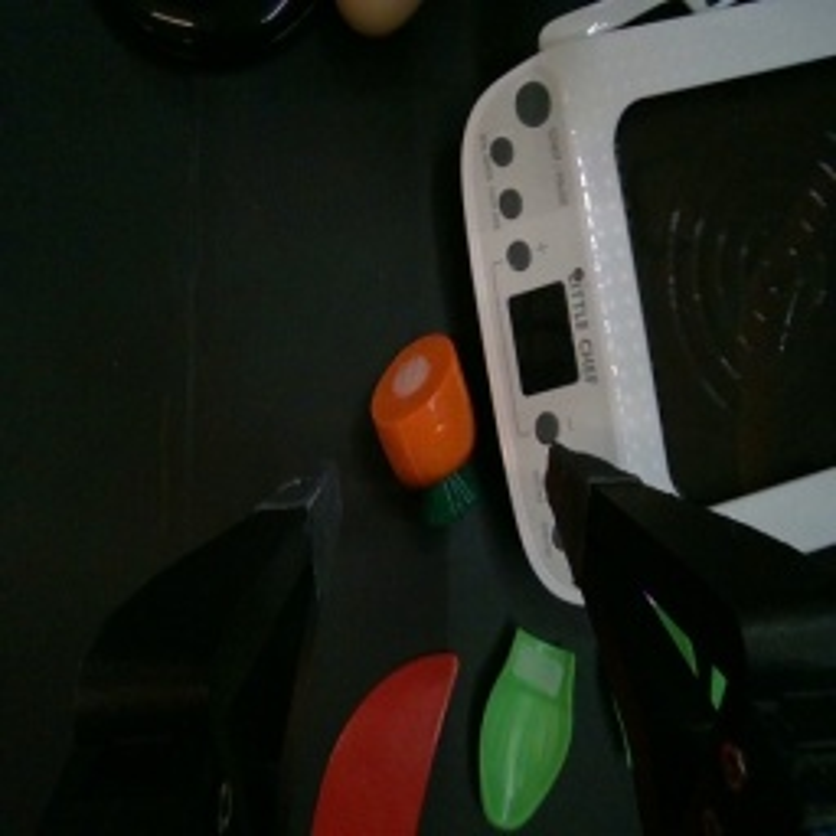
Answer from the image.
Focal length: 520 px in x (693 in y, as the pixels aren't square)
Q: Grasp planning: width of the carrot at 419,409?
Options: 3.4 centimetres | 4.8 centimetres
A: 3.4 centimetres
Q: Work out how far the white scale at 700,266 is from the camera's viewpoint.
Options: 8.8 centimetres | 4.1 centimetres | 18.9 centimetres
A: 18.9 centimetres
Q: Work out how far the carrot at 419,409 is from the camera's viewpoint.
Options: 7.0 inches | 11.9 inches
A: 7.0 inches
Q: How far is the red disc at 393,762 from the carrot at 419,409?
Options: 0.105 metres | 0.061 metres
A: 0.105 metres
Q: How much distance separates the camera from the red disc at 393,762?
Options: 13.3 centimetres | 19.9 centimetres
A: 19.9 centimetres
